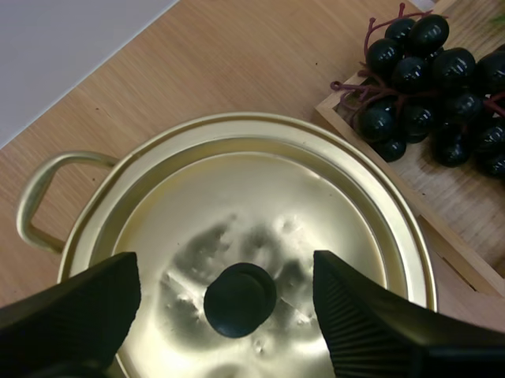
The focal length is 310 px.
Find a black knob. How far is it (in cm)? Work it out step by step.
Location: (241, 299)
Edge pixels: (217, 277), (262, 322)
Apparent size = √((262 - 217)² + (322 - 277)²) = 64 px
Real size ≈ 2.4 cm
Distance = focal length · real size / apparent size = 310 · 2.4 / 64 = 11.6 cm
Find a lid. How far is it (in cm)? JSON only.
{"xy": [260, 198], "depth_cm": 14.8}
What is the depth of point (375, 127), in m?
0.18
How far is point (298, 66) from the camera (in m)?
0.23
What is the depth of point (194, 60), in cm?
24.1
